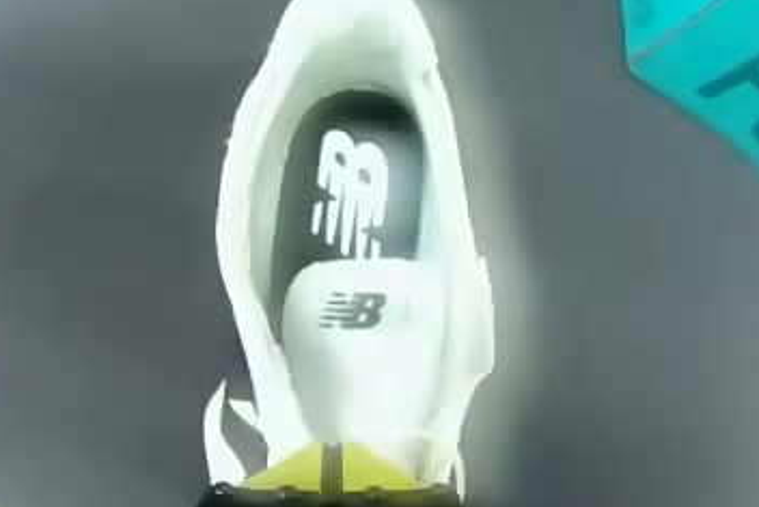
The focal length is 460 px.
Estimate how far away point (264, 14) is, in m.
0.23
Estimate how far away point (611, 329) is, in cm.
23.5
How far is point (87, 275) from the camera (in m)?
0.21
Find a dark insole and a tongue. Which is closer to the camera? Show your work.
Dark insole: at (356, 162), depth ≈ 17.0 cm
Tongue: at (361, 318), depth ≈ 13.8 cm
Comparison: 13.8 < 17.0
Answer: tongue
